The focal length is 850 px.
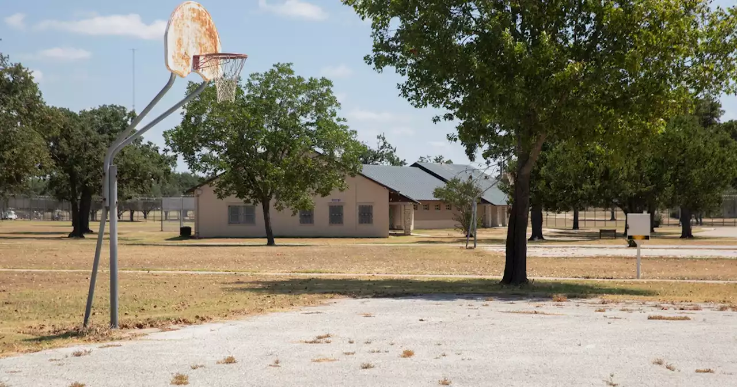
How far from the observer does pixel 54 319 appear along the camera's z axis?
14.2 m

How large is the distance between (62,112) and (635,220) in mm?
44773

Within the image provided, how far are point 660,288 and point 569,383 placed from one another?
1440 cm

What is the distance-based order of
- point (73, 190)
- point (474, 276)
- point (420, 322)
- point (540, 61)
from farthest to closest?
1. point (73, 190)
2. point (474, 276)
3. point (540, 61)
4. point (420, 322)

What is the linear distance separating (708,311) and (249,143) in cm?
3356

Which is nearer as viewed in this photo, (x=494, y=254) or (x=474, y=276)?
(x=474, y=276)

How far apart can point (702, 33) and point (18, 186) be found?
3992 centimetres

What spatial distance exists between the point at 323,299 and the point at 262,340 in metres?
6.58

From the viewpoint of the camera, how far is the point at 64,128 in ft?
185

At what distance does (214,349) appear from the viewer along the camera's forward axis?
10.3m

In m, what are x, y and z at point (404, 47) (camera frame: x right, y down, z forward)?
(0.92, -3.72, 21.58)

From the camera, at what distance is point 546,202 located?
55281mm

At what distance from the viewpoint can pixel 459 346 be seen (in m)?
10.6

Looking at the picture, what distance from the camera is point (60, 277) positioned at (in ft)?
76.8

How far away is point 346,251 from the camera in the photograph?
40.5m

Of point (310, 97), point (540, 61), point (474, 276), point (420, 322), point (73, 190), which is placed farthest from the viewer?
point (73, 190)

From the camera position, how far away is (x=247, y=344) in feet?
35.4

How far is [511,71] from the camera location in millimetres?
19922

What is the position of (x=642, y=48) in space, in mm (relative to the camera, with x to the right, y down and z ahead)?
(6269, -3329, 19375)

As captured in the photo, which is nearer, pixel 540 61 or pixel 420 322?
pixel 420 322

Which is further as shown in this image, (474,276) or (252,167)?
(252,167)

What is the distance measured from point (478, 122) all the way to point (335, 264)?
10970 mm

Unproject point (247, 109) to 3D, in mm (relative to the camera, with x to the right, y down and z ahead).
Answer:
(-6571, -4542, 45875)
